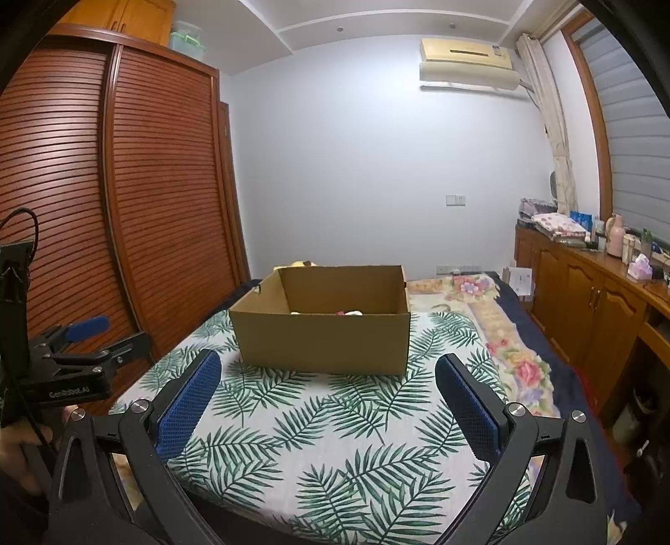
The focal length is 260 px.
what depth is pixel (329, 426) at
I need it in millimetres. Roughly is fine.
about 322 mm

Distance from camera to pixel (254, 98): does it exceed 1000 mm? Answer yes or no.
yes

750 mm: is pixel (205, 132) farther than that from the camera? Answer yes or no.
yes

